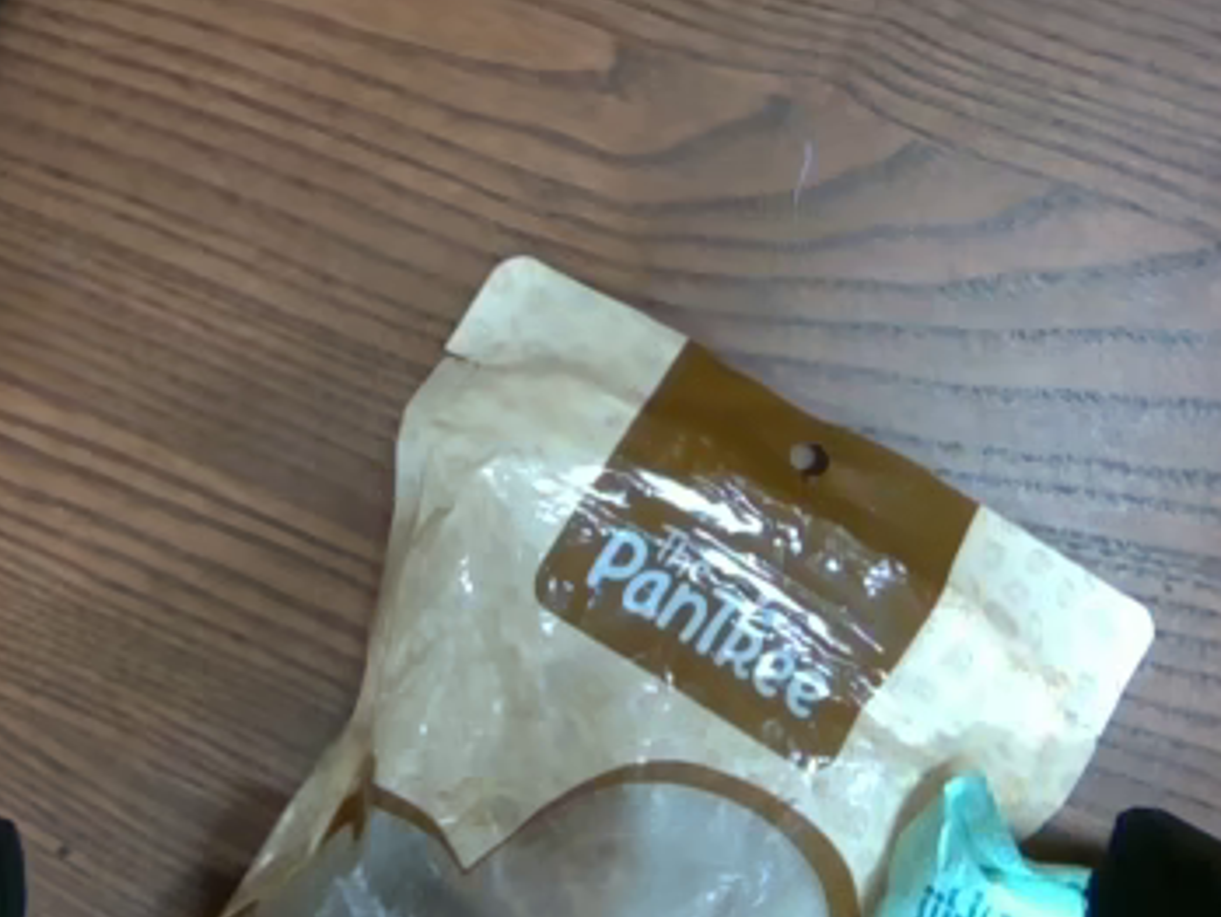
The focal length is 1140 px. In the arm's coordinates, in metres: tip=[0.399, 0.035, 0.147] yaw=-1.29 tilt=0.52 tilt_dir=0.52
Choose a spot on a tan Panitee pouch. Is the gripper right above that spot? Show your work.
Tan Panitee pouch: pixel (722, 631)
Where the gripper would land: (624, 659)
Error right in the picture ≈ 0.019 m
Error up in the picture ≈ 0.005 m
Picture right, in the arm's axes = (cos(yaw), sin(yaw)) = (cos(-1.29), sin(-1.29)) = (0.277, -0.961)
Picture up, in the arm's axes = (-sin(yaw), cos(yaw)) = (0.961, 0.277)
Move = error right × picture right + error up × picture up = 0.019 × (0.277, -0.961) + 0.005 × (0.961, 0.277) = (0.010, -0.017) m
New position = tip + move = (0.399, 0.035) + (0.010, -0.017) = (0.409, 0.018) m
Length of the move = √(0.010² + (-0.017)²) = 0.01972 m
Lined up (within 0.02 m)? 0.01972 < 0.02, so yes
